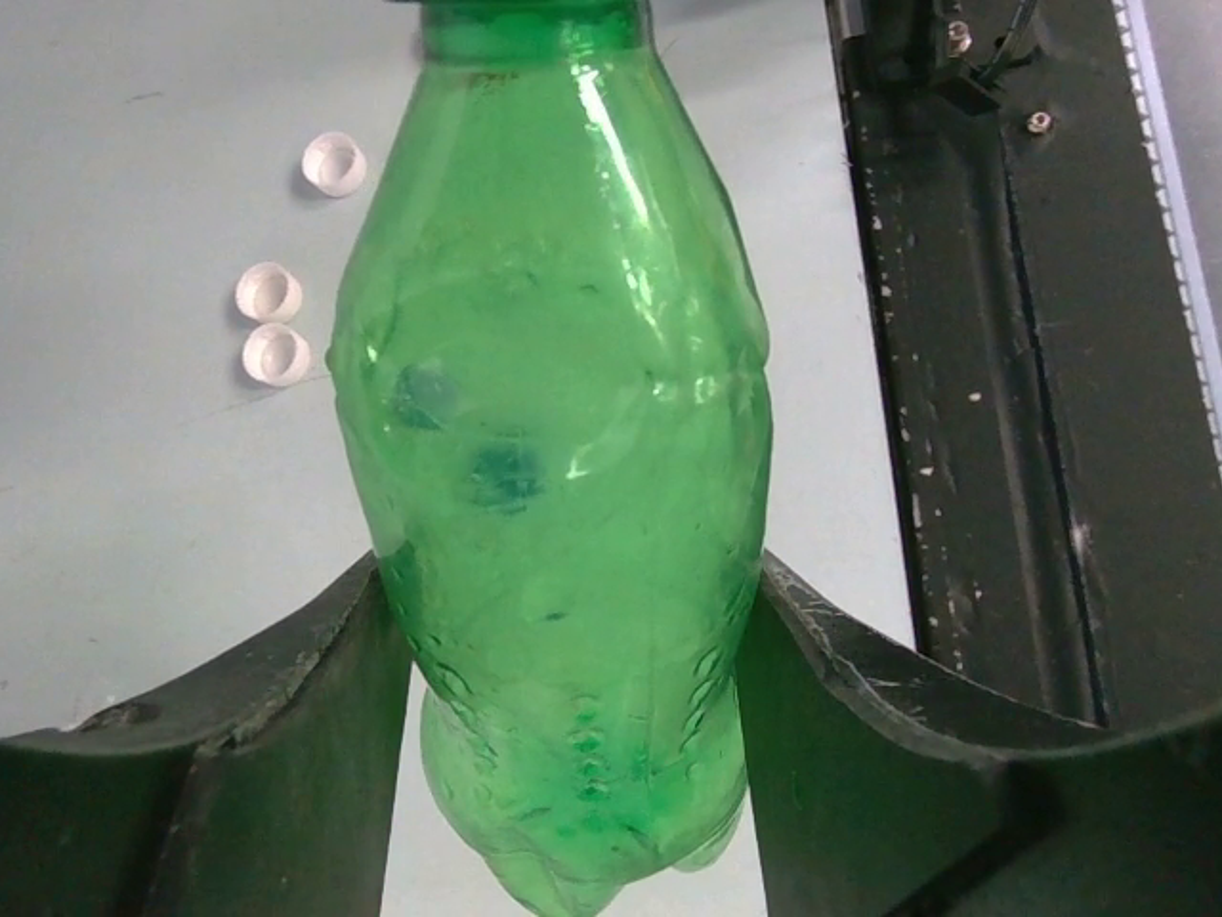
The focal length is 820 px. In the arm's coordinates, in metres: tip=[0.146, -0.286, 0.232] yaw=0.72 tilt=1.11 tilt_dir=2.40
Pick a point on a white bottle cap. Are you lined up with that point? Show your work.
White bottle cap: at (275, 358)
Spot straight below the gripper: (580, 557)
Error right in the picture ≈ -0.211 m
Error up in the picture ≈ 0.128 m
Picture right, in the arm's axes = (cos(yaw), sin(yaw)) = (cos(0.72), sin(0.72)) = (0.752, 0.659)
Picture up, in the arm's axes = (-sin(yaw), cos(yaw)) = (-0.659, 0.752)
Move = error right × picture right + error up × picture up = -0.211 × (0.752, 0.659) + 0.128 × (-0.659, 0.752) = (-0.243, -0.043) m
New position = tip + move = (0.146, -0.286) + (-0.243, -0.043) = (-0.097, -0.329) m
Distance to move = √((-0.243)² + (-0.043)²) = 0.247 m
Lined up (within 0.02 m)? 0.247 ≥ 0.02, so no
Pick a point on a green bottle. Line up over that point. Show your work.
Green bottle: at (550, 348)
Spot straight below the gripper: (580, 557)
Error right in the picture ≈ 0.013 m, after correcting for the viewing angle (in raw pixels, the point is left of the landing spot)
Error up in the picture ≈ 0.015 m
Picture right, in the arm's axes = (cos(yaw), sin(yaw)) = (cos(0.72), sin(0.72)) = (0.752, 0.659)
Picture up, in the arm's axes = (-sin(yaw), cos(yaw)) = (-0.659, 0.752)
Move = error right × picture right + error up × picture up = 0.013 × (0.752, 0.659) + 0.015 × (-0.659, 0.752) = (0.000, 0.020) m
New position = tip + move = (0.146, -0.286) + (0.000, 0.020) = (0.146, -0.266) m
Distance to move = √(0.000² + 0.020²) = 0.02000 m
Lined up before moving (within 0.02 m)? 0.02000 ≥ 0.02, so no
